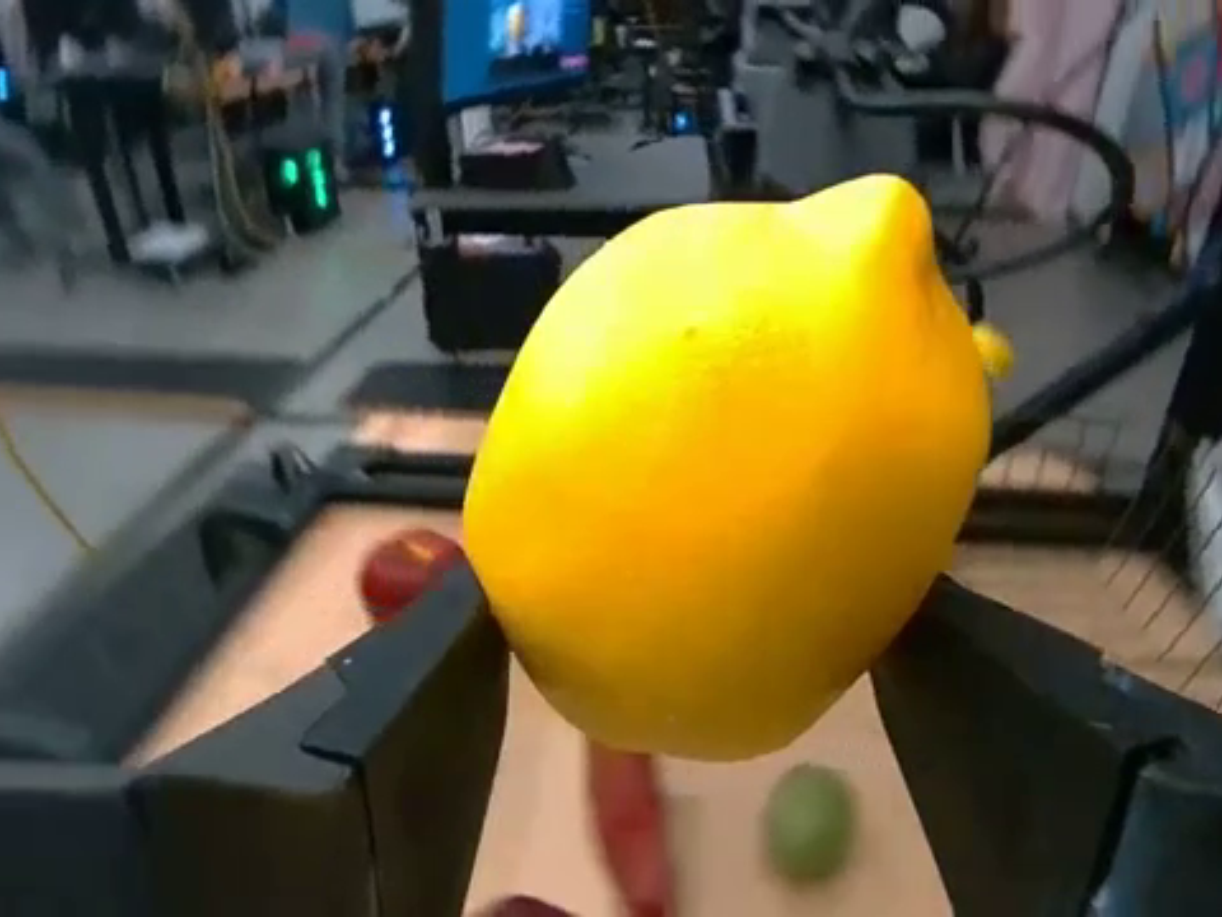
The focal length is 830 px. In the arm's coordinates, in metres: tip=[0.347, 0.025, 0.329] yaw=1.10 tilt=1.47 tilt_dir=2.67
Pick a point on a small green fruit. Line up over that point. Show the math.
Small green fruit: at (813, 801)
Going straight down, the gripper lands at: (688, 610)
Error right in the picture ≈ 0.102 m
Error up in the picture ≈ 0.226 m (measured parallel to the ground, though from here the point appears below the landing spot)
Picture right, in the arm's axes = (cos(yaw), sin(yaw)) = (cos(1.10), sin(1.10)) = (0.454, 0.891)
Picture up, in the arm's axes = (-sin(yaw), cos(yaw)) = (-0.891, 0.454)
Move = error right × picture right + error up × picture up = 0.102 × (0.454, 0.891) + 0.226 × (-0.891, 0.454) = (-0.155, 0.193) m
New position = tip + move = (0.347, 0.025) + (-0.155, 0.193) = (0.192, 0.218) m
Distance to move = √((-0.155)² + 0.193²) = 0.248 m
Already lined up (within 0.02 m)? 0.248 ≥ 0.02, so no
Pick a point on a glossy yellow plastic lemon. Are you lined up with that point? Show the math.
Glossy yellow plastic lemon: at (734, 457)
Going straight down, the gripper lands at: (688, 610)
Error right in the picture ≈ 0.001 m
Error up in the picture ≈ -0.021 m (measured parallel to the ground, though from here the point appears above the landing spot)
Picture right, in the arm's axes = (cos(yaw), sin(yaw)) = (cos(1.10), sin(1.10)) = (0.454, 0.891)
Picture up, in the arm's axes = (-sin(yaw), cos(yaw)) = (-0.891, 0.454)
Move = error right × picture right + error up × picture up = 0.001 × (0.454, 0.891) + (-0.021) × (-0.891, 0.454) = (0.019, -0.009) m
New position = tip + move = (0.347, 0.025) + (0.019, -0.009) = (0.366, 0.016) m
Distance to move = √(0.019² + (-0.009)²) = 0.021 m
Lined up (within 0.02 m)? 0.021 ≥ 0.02, so no
